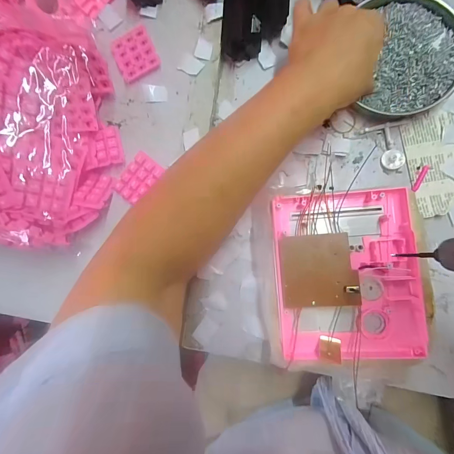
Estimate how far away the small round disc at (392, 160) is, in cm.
31.4
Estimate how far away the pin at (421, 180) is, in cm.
30.9
